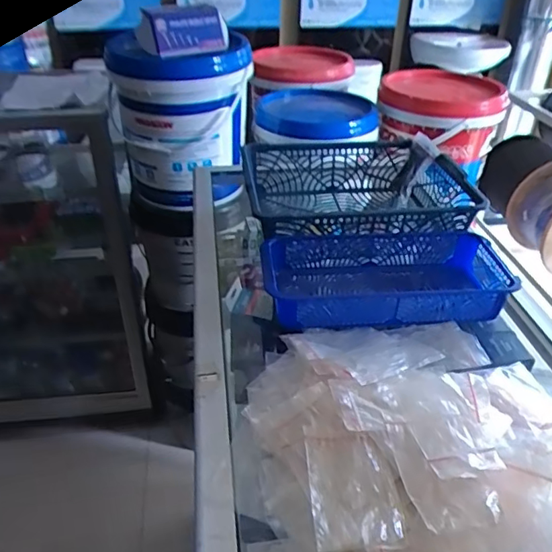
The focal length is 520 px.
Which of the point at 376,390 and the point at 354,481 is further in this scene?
the point at 376,390

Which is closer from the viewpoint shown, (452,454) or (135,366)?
(452,454)

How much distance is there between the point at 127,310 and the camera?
5.587ft

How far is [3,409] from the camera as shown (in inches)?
69.08

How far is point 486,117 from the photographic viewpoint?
1250 mm

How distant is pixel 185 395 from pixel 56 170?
1578mm

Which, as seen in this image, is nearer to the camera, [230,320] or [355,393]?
[355,393]

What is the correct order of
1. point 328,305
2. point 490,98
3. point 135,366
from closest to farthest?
point 328,305 → point 490,98 → point 135,366

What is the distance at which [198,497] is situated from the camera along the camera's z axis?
15.40 inches

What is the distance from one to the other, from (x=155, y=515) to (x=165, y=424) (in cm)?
28.9

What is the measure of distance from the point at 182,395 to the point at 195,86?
978 mm

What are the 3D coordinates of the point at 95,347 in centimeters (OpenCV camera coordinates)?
(-58.7, 23.2, 169.1)

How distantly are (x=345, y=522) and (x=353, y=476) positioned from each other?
0.110 ft

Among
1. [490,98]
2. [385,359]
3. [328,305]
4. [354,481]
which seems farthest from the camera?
[490,98]

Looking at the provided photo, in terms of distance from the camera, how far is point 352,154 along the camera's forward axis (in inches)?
31.50

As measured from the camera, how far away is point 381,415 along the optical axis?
407mm

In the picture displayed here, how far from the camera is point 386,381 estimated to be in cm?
44.0

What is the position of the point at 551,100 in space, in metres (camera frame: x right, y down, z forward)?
(1.057, -0.673, 1.999)

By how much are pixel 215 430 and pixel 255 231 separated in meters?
0.519

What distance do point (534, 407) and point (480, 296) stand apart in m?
0.137

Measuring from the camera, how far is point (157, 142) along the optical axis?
1.128 m

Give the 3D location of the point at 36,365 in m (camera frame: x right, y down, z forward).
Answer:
(-0.790, 0.296, 1.720)

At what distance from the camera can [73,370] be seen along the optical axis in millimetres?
1717
